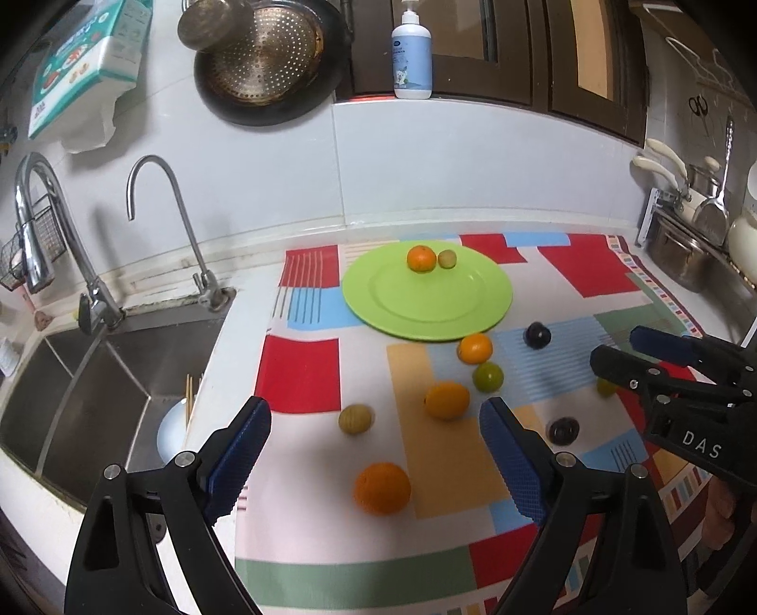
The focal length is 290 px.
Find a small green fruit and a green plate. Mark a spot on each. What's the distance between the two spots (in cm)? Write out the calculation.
Small green fruit: pixel (446, 259), depth ≈ 39.4 cm
Green plate: pixel (427, 313), depth ≈ 33.6 cm
Offset across the image ≈ 8.7 cm
Depth offset = 39.4 - 33.6 = 5.8 cm
Total distance = √(offset across the image² + depth offset²) = √(8.7² + 5.8²) = 10.5 cm
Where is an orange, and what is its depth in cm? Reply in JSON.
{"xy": [382, 488], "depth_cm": 16.4}
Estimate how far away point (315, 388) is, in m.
0.268
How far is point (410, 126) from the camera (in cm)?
35.5
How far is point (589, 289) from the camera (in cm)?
36.1
